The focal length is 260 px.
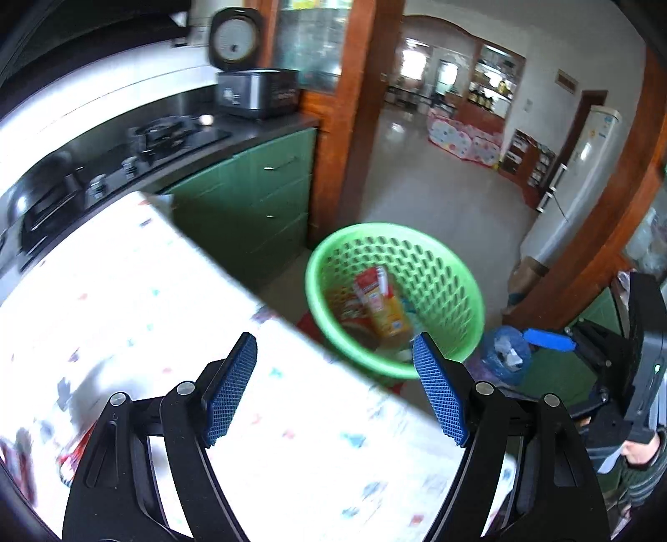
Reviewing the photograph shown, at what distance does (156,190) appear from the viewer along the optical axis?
0.492 metres

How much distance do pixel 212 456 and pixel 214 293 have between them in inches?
7.38

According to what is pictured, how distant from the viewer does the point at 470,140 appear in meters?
2.942

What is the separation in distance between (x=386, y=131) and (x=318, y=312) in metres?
3.781

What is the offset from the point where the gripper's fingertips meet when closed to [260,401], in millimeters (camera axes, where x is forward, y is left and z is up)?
(83, 71, -90)

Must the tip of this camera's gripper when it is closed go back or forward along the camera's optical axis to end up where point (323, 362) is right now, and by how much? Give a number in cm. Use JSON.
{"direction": "forward", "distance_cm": 12.1}

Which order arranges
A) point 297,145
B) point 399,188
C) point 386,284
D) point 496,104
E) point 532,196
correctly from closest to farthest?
1. point 386,284
2. point 297,145
3. point 399,188
4. point 532,196
5. point 496,104

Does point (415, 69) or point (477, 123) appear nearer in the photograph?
point (477, 123)

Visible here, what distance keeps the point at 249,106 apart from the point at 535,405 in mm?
997

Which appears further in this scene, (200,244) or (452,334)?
(200,244)

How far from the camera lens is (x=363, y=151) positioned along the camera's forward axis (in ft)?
3.613

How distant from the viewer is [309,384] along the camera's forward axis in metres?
0.233

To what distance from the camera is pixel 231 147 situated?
0.637m

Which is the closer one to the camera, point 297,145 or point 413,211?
point 297,145

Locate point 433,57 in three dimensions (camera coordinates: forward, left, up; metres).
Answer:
(3.593, -1.986, 4.272)

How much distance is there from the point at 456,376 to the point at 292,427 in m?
0.181

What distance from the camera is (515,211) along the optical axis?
2.403 metres

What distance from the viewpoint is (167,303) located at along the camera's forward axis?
0.867ft

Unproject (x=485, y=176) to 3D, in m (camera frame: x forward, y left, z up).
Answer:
(2.938, -2.056, 1.264)

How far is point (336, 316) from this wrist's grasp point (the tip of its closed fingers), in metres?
0.333

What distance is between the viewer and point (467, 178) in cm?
271.1

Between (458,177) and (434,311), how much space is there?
279.3 cm

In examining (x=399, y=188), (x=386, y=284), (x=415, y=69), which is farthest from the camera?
(x=415, y=69)

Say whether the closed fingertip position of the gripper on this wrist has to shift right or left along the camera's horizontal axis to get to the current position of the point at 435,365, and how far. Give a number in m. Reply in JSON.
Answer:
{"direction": "right", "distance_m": 0.039}

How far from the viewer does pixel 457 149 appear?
123.62 inches

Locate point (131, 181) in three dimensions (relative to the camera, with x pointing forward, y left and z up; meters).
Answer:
(0.463, 0.510, 0.219)

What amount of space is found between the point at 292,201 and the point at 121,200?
731 millimetres
